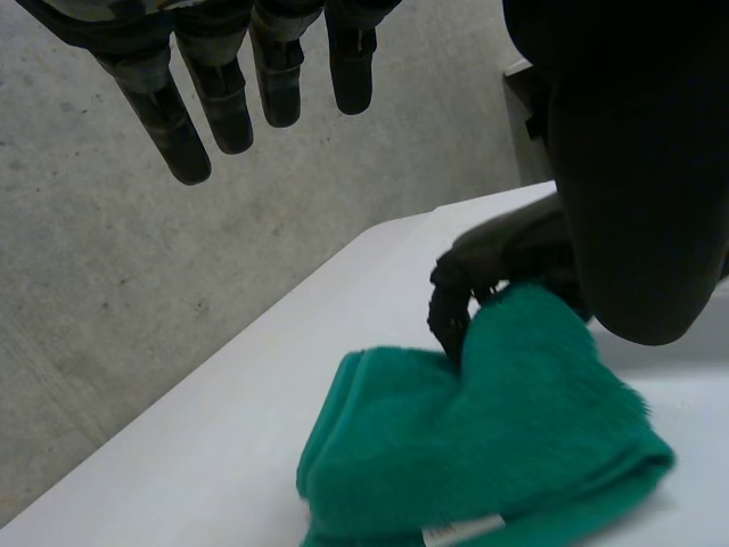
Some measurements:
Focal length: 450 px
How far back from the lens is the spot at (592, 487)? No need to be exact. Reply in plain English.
The range from the camera to the spot at (592, 487) is 9 inches.
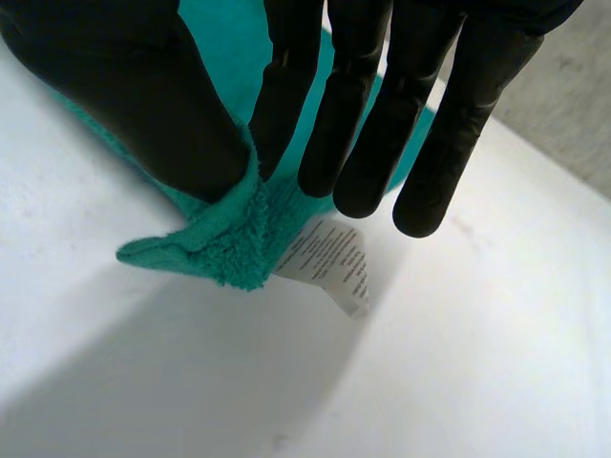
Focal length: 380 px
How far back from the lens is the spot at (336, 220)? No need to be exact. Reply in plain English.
The range from the camera to the spot at (336, 220) is 8 inches.
